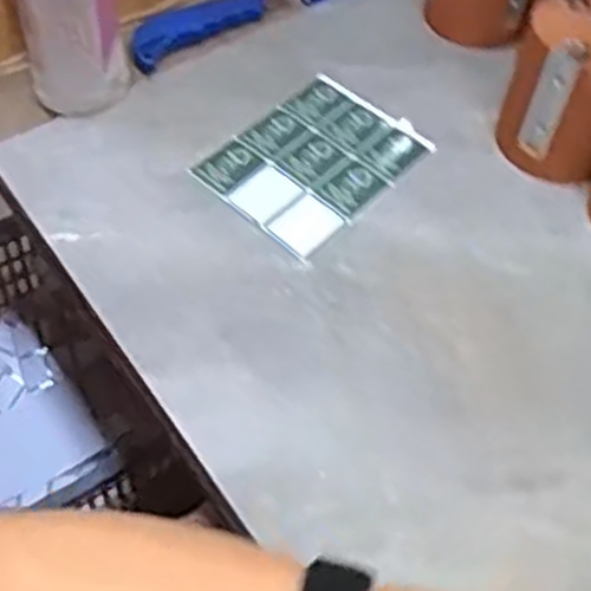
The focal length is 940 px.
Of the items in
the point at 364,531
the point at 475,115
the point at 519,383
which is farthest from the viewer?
the point at 475,115

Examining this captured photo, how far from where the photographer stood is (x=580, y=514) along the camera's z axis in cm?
51.0

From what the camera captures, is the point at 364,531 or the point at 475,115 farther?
the point at 475,115

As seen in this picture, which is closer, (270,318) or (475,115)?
(270,318)

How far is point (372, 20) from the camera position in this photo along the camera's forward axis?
0.73m

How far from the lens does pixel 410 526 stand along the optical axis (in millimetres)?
501

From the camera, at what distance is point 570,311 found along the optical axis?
576 mm

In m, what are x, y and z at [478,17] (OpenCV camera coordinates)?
(0.136, -0.207, 0.695)

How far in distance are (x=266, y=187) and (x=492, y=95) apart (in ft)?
0.62

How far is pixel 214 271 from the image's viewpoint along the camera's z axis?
22.40 inches

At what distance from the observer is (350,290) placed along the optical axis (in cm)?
57.4

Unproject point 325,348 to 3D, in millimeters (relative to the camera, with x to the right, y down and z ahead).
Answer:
(16, 28, 550)

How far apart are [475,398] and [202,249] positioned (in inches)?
6.94

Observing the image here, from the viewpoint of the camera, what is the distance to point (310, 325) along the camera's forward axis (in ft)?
1.83

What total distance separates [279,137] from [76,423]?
0.67 meters

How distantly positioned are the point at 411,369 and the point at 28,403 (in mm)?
740

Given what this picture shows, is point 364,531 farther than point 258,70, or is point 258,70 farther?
point 258,70

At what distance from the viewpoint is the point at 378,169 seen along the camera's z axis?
0.63m

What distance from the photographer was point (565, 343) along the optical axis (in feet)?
1.85

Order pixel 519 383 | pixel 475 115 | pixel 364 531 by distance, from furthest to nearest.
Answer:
pixel 475 115, pixel 519 383, pixel 364 531

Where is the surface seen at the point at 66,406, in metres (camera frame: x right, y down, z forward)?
(-0.283, 0.135, 1.179)

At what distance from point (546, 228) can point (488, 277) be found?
0.184ft

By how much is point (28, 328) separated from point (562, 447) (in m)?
0.82
